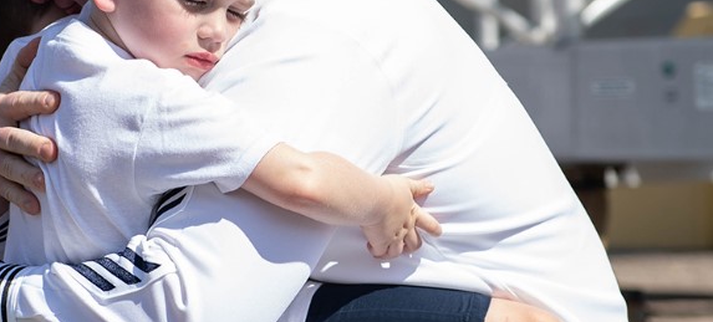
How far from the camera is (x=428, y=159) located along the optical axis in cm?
205

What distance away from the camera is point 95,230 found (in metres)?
1.97

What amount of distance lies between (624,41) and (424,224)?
340 cm

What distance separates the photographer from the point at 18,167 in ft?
6.66

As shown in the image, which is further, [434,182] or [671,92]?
[671,92]

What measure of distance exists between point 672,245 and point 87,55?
10.4m

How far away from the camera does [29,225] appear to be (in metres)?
2.07

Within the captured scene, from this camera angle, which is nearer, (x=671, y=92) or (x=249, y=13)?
(x=249, y=13)

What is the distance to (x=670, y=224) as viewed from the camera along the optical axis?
39.6 ft

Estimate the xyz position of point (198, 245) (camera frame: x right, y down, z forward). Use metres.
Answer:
(-0.15, 0.08, 1.88)

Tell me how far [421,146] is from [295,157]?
22 cm

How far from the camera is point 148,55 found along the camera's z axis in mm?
1983

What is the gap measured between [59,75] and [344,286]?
1.23 ft

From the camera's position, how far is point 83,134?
1.93 metres

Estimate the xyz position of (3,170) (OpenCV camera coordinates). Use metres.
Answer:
(-0.37, 0.01, 2.05)

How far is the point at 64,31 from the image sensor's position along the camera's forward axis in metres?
2.02

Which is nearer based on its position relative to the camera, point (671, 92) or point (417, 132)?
point (417, 132)

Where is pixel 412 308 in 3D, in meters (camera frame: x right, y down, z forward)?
(0.06, 0.15, 2.04)

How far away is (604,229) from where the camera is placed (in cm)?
619

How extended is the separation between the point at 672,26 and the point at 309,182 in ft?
35.7

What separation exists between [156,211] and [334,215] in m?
0.19
